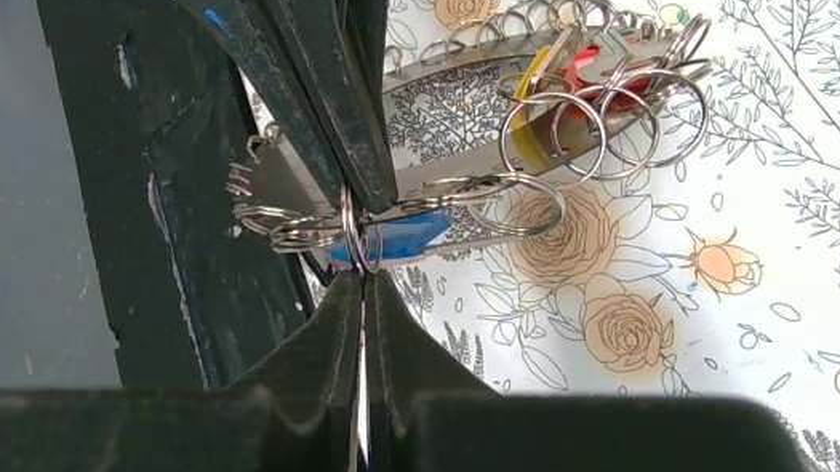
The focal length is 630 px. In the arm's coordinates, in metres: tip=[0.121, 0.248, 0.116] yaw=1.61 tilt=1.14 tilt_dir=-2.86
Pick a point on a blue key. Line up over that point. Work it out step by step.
Blue key: pixel (404, 239)
Going straight down, the gripper lands at: (497, 302)
Gap right in the picture ≈ 0.006 m, ignoring height (the point only appears left of the landing spot because of the viewpoint)
Gap up in the picture ≈ 0.011 m
Picture right, in the arm's axes = (cos(yaw), sin(yaw)) = (cos(1.61), sin(1.61)) = (-0.039, 0.999)
Picture up, in the arm's axes = (-sin(yaw), cos(yaw)) = (-0.999, -0.039)
Move = gap right × picture right + gap up × picture up = 0.006 × (-0.039, 0.999) + 0.011 × (-0.999, -0.039) = (-0.011, 0.006) m
Target = tip + move = (0.121, 0.248) + (-0.011, 0.006) = (0.110, 0.254) m
Distance to move = √((-0.011)² + 0.006²) = 0.013 m
Lined up already (within 0.02 m)? 0.013 < 0.02, so yes
